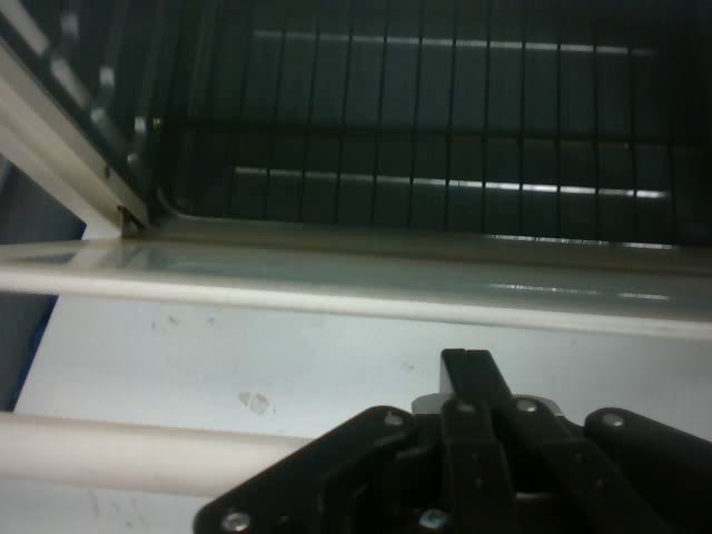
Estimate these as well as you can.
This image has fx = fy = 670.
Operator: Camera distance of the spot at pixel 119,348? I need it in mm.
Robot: About 456mm
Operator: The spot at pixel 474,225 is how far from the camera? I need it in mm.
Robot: About 447mm
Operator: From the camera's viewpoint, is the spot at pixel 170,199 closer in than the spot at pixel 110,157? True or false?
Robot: False
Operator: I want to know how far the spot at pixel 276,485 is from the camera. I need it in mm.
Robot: About 110mm
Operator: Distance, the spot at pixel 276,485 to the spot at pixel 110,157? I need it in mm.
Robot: About 296mm
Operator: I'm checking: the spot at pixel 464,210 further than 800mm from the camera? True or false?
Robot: False
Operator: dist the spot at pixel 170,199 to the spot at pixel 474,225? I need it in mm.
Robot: About 199mm
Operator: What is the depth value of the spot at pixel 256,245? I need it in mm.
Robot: About 421mm
